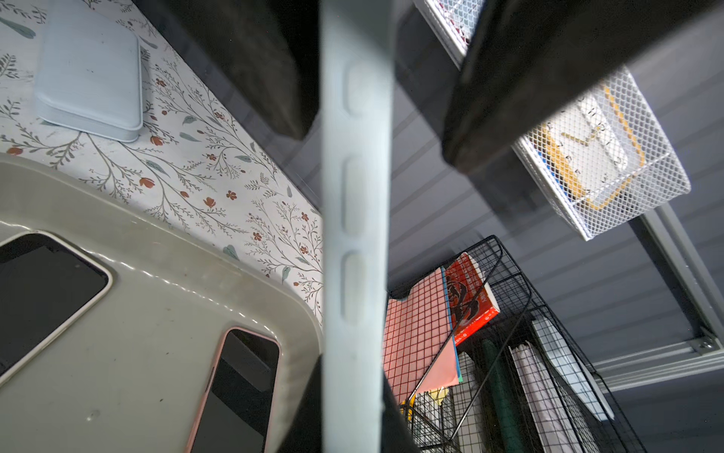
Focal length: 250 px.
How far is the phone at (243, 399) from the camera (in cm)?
26.9
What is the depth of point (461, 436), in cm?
46.7
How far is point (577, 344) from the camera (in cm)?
51.3
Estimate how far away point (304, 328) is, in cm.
30.9
